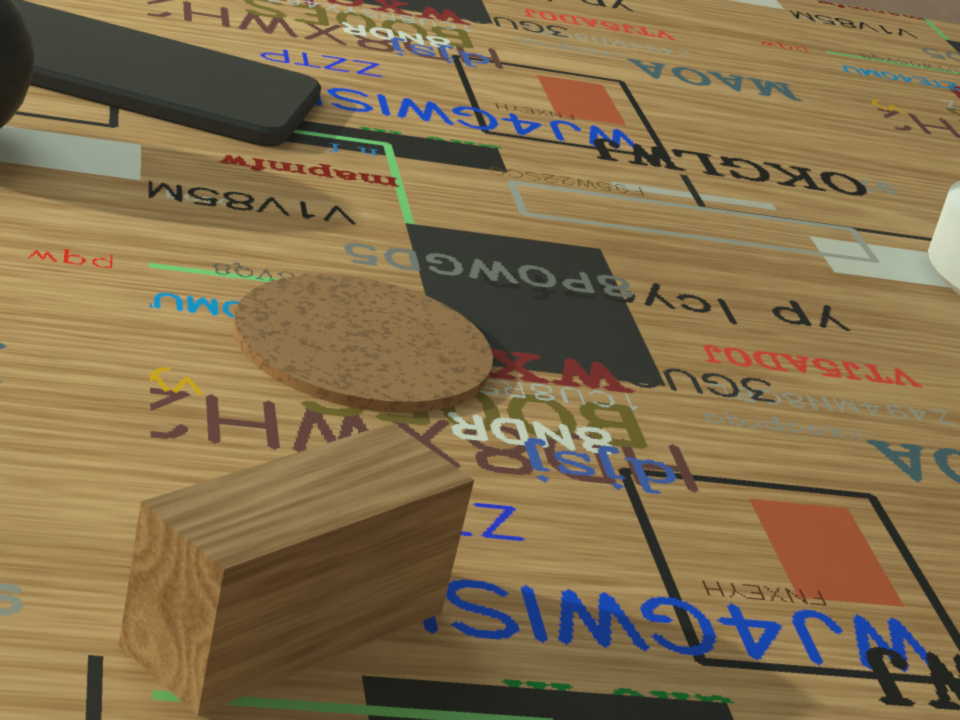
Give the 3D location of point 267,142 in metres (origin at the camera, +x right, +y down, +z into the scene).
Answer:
(-0.085, -0.087, 0.767)

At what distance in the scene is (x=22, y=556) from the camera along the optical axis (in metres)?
0.492

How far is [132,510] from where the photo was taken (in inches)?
20.51

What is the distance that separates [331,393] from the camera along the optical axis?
59.5 cm

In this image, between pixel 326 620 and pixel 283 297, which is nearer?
pixel 326 620

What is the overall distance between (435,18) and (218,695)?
57.2 cm

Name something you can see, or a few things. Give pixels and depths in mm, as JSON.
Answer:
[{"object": "coaster", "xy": [362, 343], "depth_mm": 627}]

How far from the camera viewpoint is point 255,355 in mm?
607

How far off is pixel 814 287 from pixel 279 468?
343mm

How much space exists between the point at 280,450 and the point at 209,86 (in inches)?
10.69

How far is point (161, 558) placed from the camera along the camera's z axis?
44.8 cm

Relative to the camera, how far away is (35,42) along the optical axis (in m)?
0.794

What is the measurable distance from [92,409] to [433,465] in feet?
0.408

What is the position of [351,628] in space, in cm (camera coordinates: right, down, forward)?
(-3.2, 6.7, 48.1)

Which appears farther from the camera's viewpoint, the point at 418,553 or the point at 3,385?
the point at 3,385

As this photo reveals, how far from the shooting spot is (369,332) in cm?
63.5

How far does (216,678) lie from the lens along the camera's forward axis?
17.70 inches

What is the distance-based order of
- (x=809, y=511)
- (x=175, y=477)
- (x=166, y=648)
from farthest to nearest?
(x=809, y=511) → (x=175, y=477) → (x=166, y=648)
